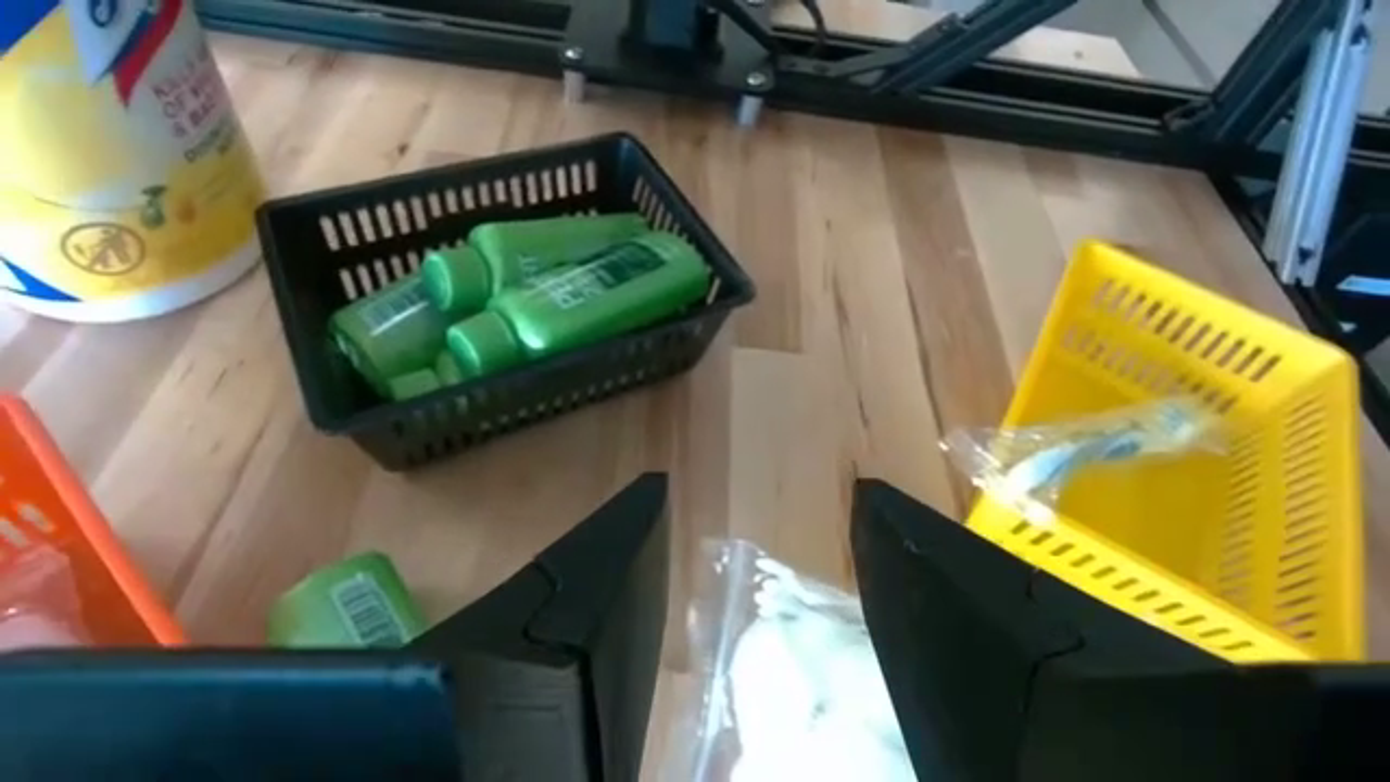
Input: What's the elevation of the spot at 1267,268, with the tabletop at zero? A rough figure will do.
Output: It's 0 in up.
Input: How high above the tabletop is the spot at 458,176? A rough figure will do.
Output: Its height is 2 in.
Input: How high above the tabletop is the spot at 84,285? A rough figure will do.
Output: It's 1 in up.
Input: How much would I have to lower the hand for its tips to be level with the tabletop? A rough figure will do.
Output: The tips are 5 in up.
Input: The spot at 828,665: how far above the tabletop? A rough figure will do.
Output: Its height is 1 in.
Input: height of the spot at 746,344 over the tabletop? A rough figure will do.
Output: It's 0 in up.
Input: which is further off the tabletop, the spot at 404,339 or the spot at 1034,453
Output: The spot at 1034,453 is higher.
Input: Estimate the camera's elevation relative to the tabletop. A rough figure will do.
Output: The camera is at 9 in.
